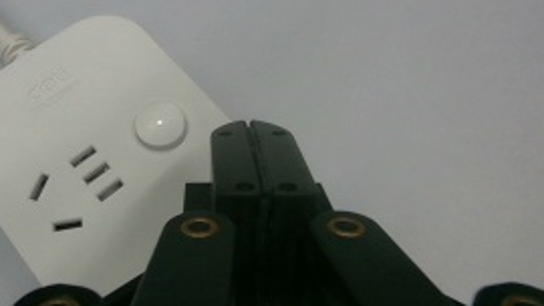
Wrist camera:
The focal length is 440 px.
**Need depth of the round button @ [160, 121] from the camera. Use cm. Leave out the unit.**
12.3

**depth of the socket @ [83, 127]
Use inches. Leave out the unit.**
4.9

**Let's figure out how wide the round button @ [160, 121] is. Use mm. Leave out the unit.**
14

